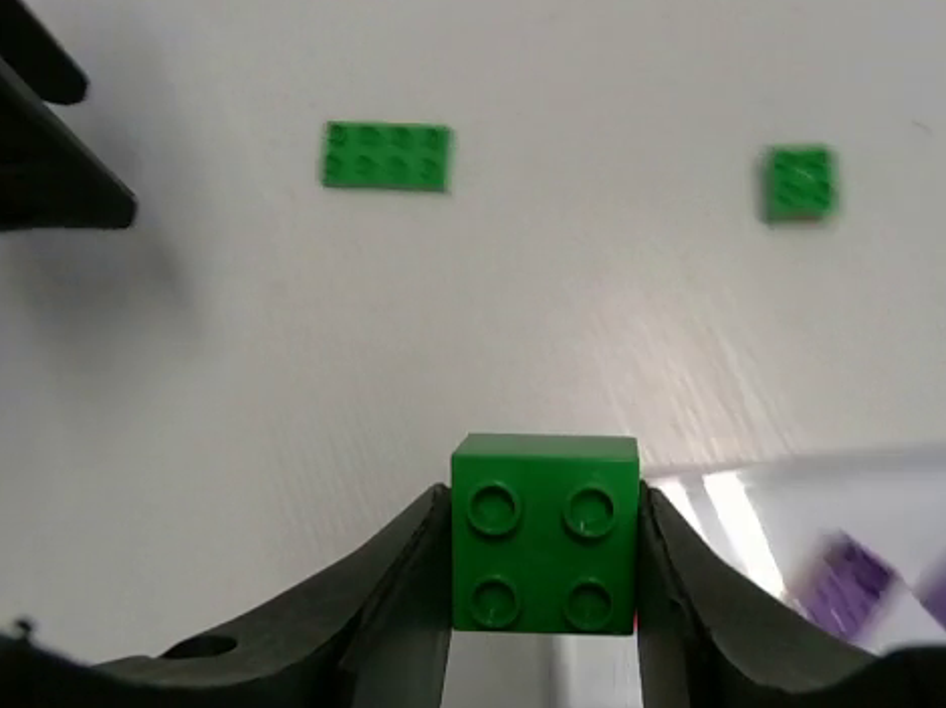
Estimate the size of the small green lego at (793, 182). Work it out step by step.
Real size ~ 3.3 cm
Edge pixels: (765, 185), (836, 180)
Size in pixels = sqrt((836 - 765)**2 + (185 - 180)**2) = 71 px
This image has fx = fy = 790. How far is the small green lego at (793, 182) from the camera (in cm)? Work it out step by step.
Depth = focal length * real size / size in pixels = 790 * 3.3 / 71 = 36.7 cm
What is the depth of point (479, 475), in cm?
13.1
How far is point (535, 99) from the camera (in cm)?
38.5
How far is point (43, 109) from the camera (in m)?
0.229
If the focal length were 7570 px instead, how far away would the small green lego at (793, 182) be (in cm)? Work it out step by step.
Depth = focal length * real size / size in pixels = 7570 * 3.3 / 71 = 351.8 cm
